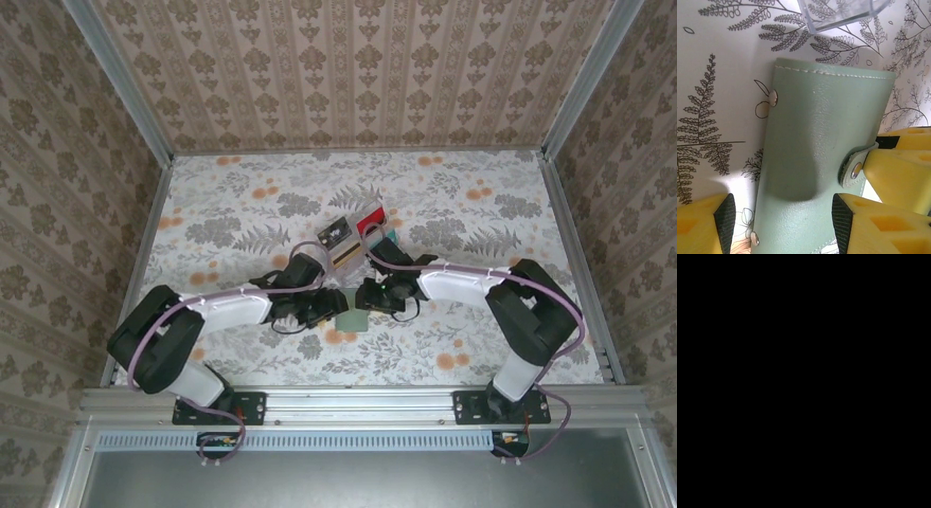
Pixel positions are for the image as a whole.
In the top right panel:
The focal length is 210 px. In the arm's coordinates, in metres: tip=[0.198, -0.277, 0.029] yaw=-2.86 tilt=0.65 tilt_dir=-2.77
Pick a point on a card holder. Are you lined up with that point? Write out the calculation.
Card holder: pixel (815, 133)
Going straight down, the gripper lands at: (783, 202)
Error right in the image ≈ 0.013 m
Error up in the image ≈ 0.033 m
Image right, in the arm's axes = (cos(yaw), sin(yaw)) = (cos(-2.86), sin(-2.86)) = (-0.961, -0.278)
Image up, in the arm's axes = (-sin(yaw), cos(yaw)) = (0.278, -0.961)
Move = error right * image right + error up * image up = 0.013 * (-0.961, -0.278) + 0.033 * (0.278, -0.961) = (-0.003, -0.035) m
Target = tip + move = (0.198, -0.277) + (-0.003, -0.035) = (0.195, -0.312) m
Length of the move = sqrt((-0.003)^2 + (-0.035)^2) = 0.035 m
Lined up (within 0.02 m)? 0.035 >= 0.02, so no
